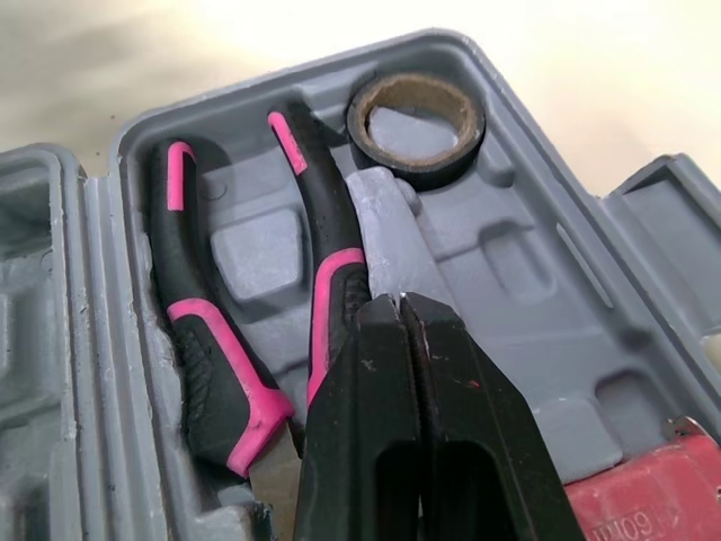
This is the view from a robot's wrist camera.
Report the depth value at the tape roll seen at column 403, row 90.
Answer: About 15 cm.
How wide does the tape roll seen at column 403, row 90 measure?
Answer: About 4 cm.
